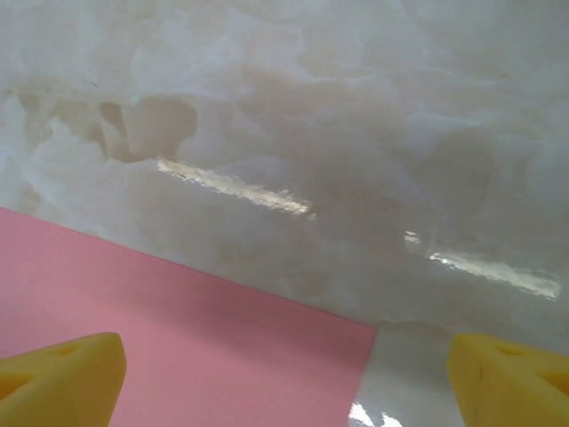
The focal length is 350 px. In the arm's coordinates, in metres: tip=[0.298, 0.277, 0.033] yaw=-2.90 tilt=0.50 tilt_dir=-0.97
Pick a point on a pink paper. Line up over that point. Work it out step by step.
Pink paper: pixel (224, 353)
Spot straight below the gripper: (299, 324)
Error right in the picture ≈ -0.027 m
Error up in the picture ≈ -0.012 m
Picture right, in the arm's axes = (cos(yaw), sin(yaw)) = (cos(-2.90), sin(-2.90)) = (-0.971, -0.239)
Picture up, in the arm's axes = (-sin(yaw), cos(yaw)) = (0.239, -0.971)
Move = error right × picture right + error up × picture up = -0.027 × (-0.971, -0.239) + (-0.012) × (0.239, -0.971) = (0.023, 0.018) m
Goal = tip + move = (0.298, 0.277) + (0.023, 0.018) = (0.321, 0.295) m
Distance to move = √(0.023² + 0.018²) = 0.029 m
Lined up already (within 0.02 m)? 0.029 ≥ 0.02, so no
